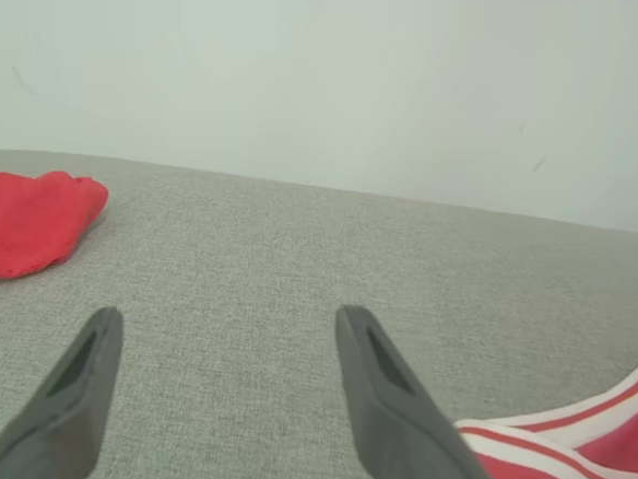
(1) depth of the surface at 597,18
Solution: Approximately 588 mm
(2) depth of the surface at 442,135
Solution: Approximately 631 mm
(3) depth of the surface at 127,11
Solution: Approximately 556 mm
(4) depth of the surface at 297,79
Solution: Approximately 596 mm
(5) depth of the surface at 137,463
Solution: Approximately 185 mm
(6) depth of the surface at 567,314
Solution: Approximately 327 mm
